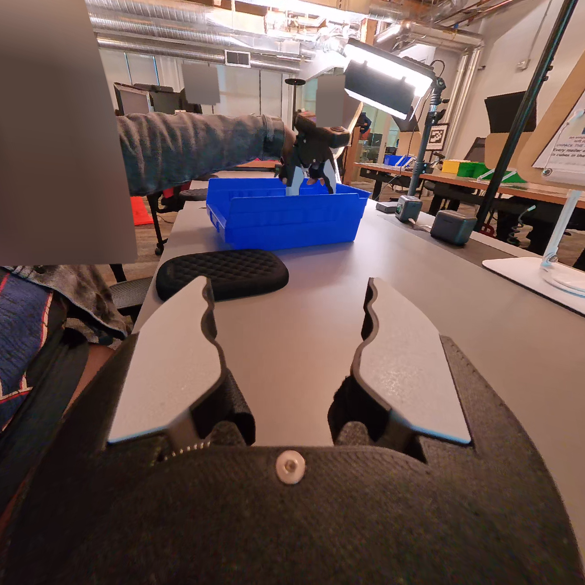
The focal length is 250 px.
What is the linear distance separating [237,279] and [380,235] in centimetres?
41.0

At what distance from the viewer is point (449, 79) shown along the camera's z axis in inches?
191.58

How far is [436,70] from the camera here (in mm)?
4650

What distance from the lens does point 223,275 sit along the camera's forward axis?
34.8 centimetres

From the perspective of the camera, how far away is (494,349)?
279 mm

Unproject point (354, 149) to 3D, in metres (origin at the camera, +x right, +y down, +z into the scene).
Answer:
(0.990, -2.336, 4.165)

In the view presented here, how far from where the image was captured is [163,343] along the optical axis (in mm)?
83

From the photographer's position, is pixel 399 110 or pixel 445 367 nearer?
pixel 445 367

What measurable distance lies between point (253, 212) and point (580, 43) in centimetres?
552.2

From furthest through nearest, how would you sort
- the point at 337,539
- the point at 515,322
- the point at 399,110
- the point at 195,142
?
the point at 399,110 → the point at 195,142 → the point at 515,322 → the point at 337,539

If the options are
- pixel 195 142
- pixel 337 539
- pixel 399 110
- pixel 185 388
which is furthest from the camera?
pixel 399 110

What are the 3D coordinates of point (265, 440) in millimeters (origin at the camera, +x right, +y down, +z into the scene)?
(-20, 106, 180)

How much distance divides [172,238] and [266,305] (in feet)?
1.02

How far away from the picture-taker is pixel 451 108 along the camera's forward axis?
4.90 metres

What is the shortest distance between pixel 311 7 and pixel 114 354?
5.47m

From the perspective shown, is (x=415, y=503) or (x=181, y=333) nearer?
(x=415, y=503)

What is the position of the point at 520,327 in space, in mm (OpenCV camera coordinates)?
(282, 44, 318)

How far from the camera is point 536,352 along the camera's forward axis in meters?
0.28

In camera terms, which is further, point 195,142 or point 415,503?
point 195,142

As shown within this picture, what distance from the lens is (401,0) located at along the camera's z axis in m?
4.00

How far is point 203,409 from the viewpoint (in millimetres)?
67

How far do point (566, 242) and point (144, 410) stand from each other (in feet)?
14.28
